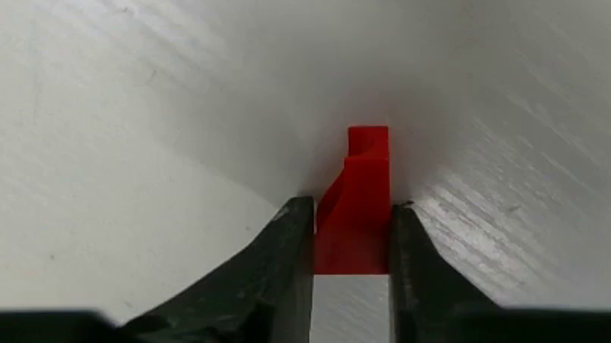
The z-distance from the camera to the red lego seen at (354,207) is fourteen centimetres.
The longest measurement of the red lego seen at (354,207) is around four centimetres.
